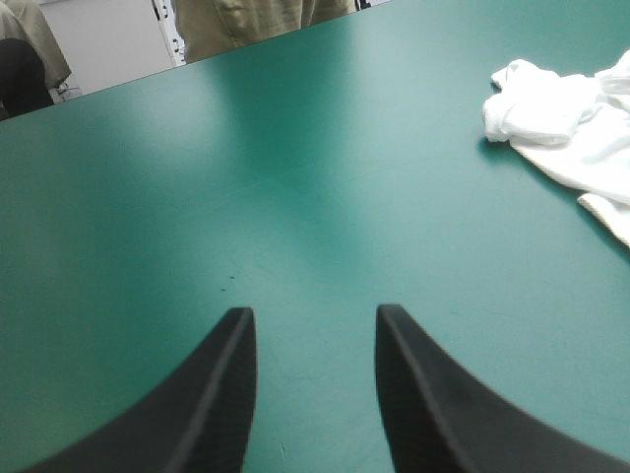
the T-shirt @ (565, 122) lateral side relative to the gripper: Right.
the T-shirt @ (565, 122) depth along approach from the fingertips: 359 millimetres.
